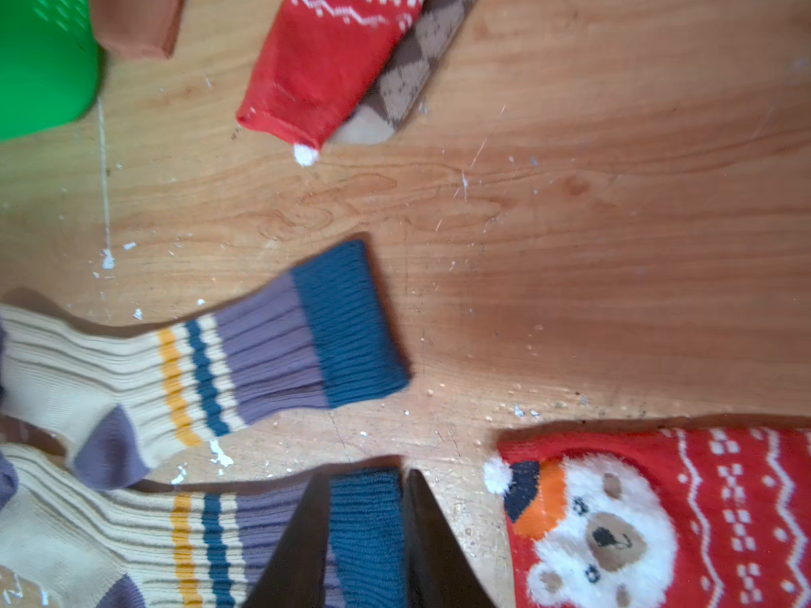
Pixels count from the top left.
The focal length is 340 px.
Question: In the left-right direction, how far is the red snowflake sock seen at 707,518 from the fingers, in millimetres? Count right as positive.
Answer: +127

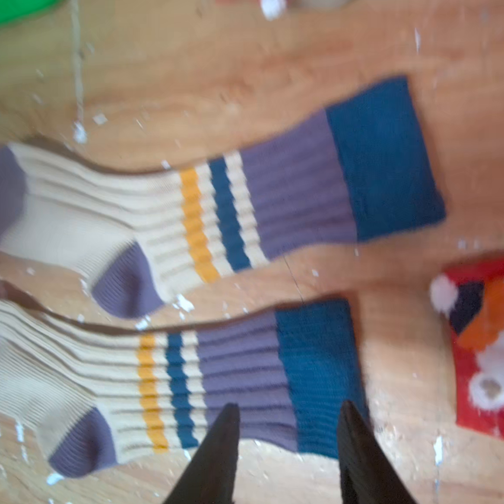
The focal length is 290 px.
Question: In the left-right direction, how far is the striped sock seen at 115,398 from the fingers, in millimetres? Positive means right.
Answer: -125

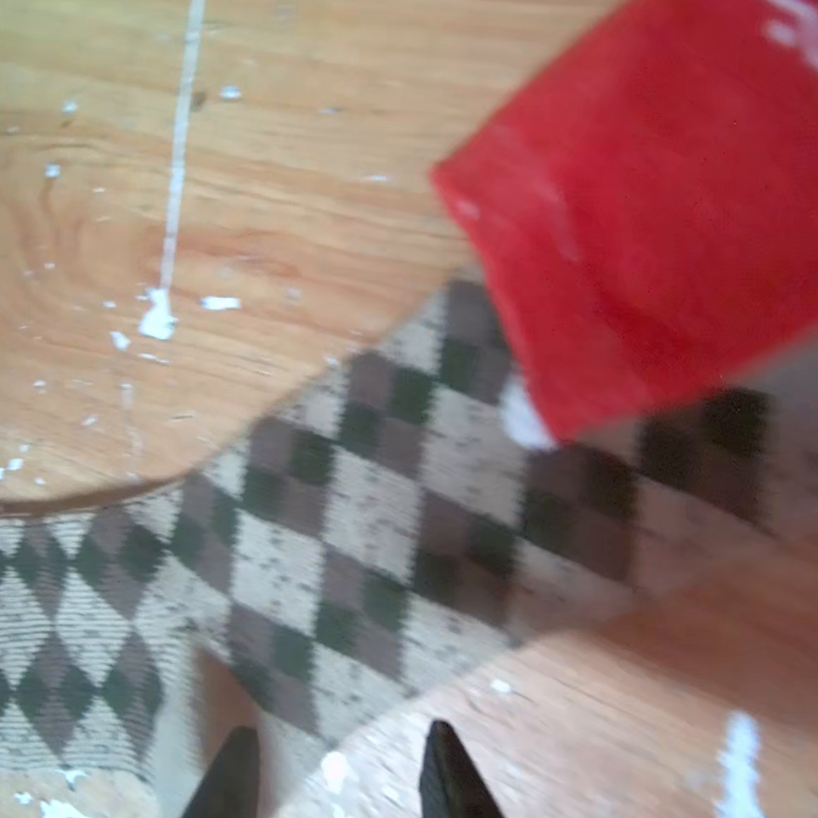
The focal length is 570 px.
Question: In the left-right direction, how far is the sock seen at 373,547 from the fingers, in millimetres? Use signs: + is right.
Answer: +7

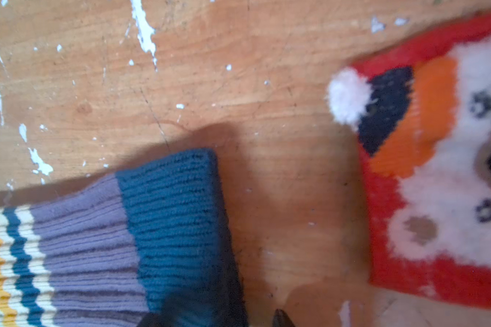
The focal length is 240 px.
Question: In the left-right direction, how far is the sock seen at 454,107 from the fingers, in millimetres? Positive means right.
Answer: +63

